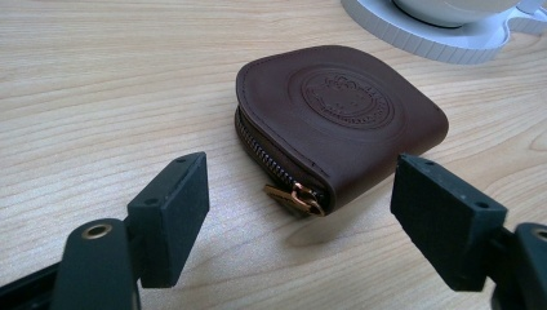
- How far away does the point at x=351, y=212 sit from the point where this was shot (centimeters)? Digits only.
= 13.8
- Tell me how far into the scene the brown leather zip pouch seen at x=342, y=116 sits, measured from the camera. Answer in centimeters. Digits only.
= 13.4
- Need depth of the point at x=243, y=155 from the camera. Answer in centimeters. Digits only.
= 14.7
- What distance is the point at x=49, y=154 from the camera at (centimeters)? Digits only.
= 12.8
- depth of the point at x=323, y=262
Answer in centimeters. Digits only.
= 12.0
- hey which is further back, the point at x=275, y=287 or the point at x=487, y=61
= point at x=487, y=61
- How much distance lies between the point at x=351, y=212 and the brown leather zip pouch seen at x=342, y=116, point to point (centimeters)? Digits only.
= 4.7
